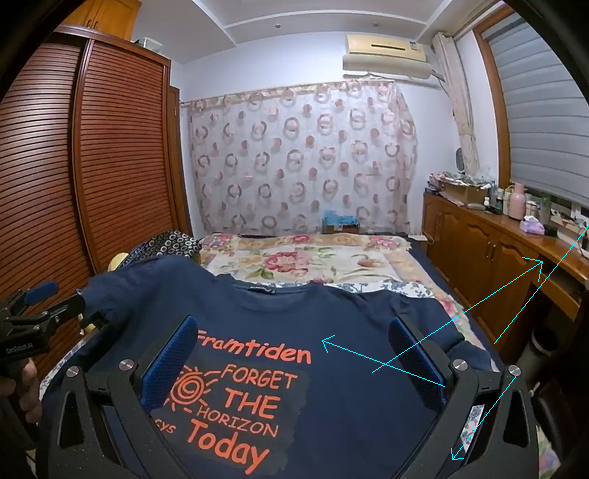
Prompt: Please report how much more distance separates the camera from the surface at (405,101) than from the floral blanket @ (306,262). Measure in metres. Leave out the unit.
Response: 0.39

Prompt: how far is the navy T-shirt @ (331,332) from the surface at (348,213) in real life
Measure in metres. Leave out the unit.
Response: 1.87

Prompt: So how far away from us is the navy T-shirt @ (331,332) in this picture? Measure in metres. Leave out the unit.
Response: 0.32

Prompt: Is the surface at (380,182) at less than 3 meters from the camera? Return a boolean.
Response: true

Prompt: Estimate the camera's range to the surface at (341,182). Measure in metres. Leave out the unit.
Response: 2.00

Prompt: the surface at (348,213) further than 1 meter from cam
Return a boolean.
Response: true

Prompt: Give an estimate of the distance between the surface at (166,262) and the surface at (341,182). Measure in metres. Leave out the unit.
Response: 1.83

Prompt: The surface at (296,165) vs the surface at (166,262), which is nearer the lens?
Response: surface at (166,262)

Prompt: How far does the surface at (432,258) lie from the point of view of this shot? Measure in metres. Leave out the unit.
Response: 1.79

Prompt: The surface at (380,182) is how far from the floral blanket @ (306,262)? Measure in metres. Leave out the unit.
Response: 1.22

